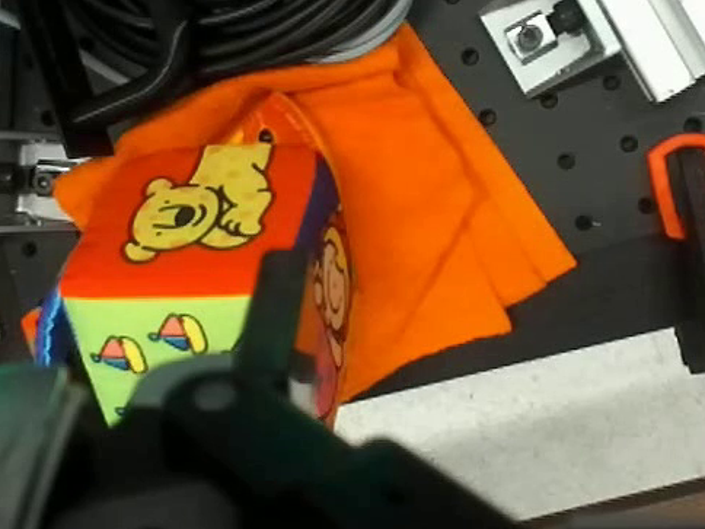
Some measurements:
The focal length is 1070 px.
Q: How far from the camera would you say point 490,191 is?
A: 0.416 metres
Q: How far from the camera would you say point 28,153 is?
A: 0.439 metres
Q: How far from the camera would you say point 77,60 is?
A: 0.420 metres
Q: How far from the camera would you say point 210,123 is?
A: 0.410 metres
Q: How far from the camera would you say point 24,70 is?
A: 0.449 metres
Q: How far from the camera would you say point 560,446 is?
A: 1.116 metres
